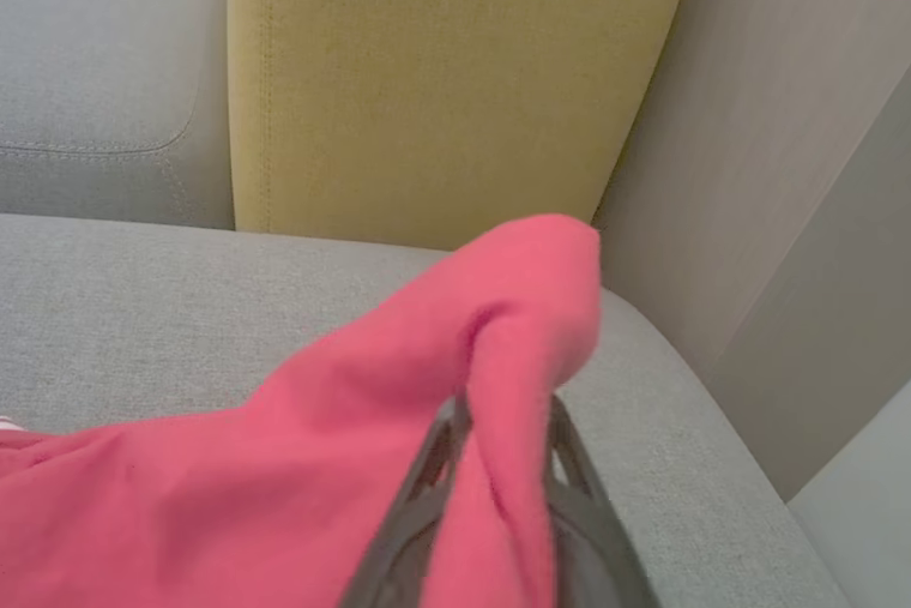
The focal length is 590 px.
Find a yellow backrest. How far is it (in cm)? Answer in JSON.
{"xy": [447, 43], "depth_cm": 38.9}
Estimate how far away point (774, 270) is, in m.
0.39
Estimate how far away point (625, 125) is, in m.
0.48
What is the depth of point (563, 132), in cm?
45.9
